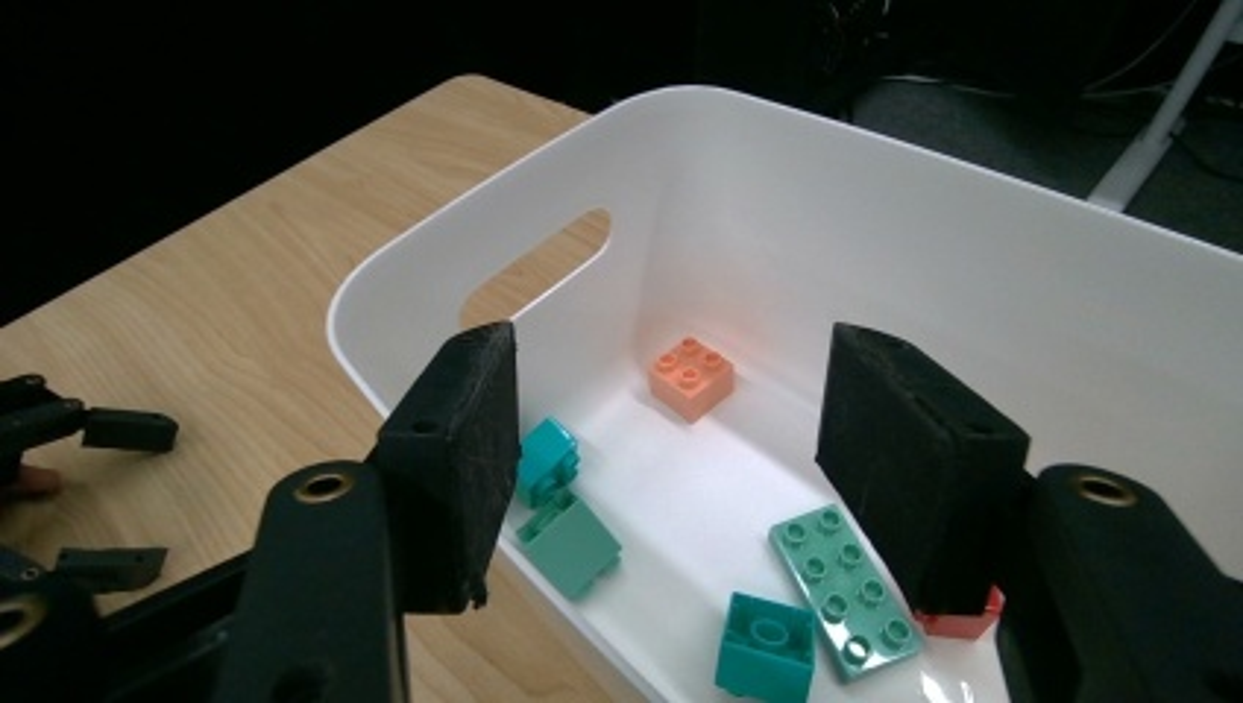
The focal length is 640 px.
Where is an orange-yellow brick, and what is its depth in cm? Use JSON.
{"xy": [687, 373], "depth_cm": 31.2}
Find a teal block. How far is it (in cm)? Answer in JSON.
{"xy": [869, 631], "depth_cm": 24.0}
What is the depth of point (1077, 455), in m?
0.23
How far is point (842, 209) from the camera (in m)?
0.24
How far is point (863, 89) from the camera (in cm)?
172.6
